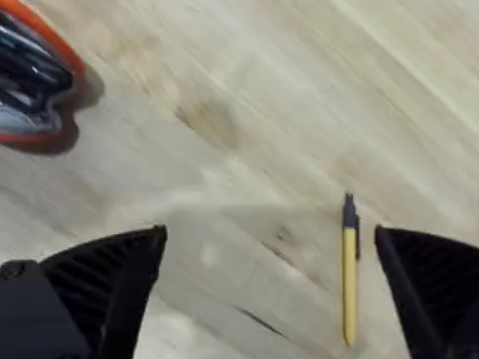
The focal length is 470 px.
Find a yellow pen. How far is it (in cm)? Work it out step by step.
Pixel: (349, 284)
Edges: (350, 194), (350, 345)
Span in the image = 345 - 194 = 151 px
Actual span ≈ 14.5 cm
Distance from the camera = focal length × actual span / span in the image = 470 × 14.5 / 151 = 45.1 cm
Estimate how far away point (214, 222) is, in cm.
41.8
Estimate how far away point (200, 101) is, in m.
0.416
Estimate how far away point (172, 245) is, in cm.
40.9
